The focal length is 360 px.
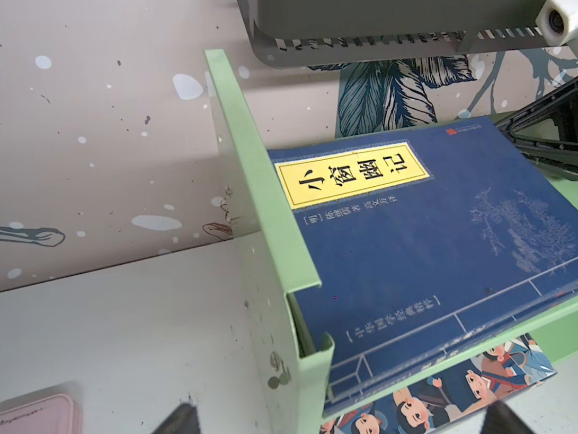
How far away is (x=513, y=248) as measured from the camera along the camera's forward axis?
0.594ft

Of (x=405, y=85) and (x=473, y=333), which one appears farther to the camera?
(x=405, y=85)

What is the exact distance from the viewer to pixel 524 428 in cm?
7.5

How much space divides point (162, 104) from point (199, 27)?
9.8 cm

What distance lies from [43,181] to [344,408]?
462 millimetres

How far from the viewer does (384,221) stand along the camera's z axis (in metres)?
0.189

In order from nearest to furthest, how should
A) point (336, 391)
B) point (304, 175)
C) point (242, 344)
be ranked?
point (336, 391), point (304, 175), point (242, 344)

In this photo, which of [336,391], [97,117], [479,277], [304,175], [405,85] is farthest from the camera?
[405,85]

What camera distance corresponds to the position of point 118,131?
1.523 ft

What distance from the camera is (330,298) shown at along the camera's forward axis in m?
0.160

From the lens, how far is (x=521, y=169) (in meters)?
0.220

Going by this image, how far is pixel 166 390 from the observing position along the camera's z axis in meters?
0.451

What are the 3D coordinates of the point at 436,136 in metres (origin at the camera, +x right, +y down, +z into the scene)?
(0.103, -0.052, 0.235)

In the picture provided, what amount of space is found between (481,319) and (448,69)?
49.4cm

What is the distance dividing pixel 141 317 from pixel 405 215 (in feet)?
1.422

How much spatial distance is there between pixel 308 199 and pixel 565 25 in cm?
25.1

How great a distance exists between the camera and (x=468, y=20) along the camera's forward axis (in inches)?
11.91

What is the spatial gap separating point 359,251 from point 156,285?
0.439 meters

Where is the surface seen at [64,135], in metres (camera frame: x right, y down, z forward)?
(-0.252, -0.087, 0.450)

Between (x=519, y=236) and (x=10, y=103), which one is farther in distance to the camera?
(x=10, y=103)

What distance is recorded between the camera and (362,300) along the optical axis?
0.161 meters

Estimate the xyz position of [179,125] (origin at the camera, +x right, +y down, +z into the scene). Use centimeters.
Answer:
(-13.5, -10.9, 48.1)

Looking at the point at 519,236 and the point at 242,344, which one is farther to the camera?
the point at 242,344
